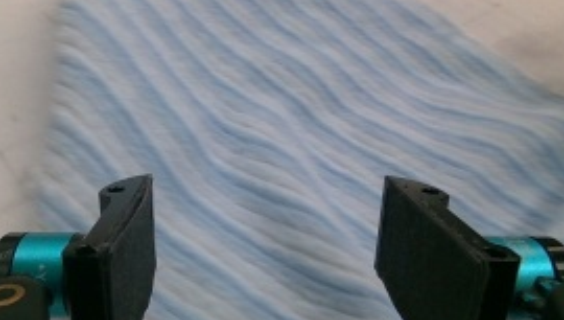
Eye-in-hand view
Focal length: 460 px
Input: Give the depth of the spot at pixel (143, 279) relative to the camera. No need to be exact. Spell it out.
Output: eight centimetres
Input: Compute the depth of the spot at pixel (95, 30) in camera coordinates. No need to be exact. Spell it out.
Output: twenty centimetres
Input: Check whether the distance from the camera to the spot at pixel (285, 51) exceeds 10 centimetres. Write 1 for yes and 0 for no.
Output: 1
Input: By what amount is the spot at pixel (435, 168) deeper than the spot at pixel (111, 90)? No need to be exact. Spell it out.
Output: three centimetres
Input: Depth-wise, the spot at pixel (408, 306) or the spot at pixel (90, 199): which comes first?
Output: the spot at pixel (408, 306)
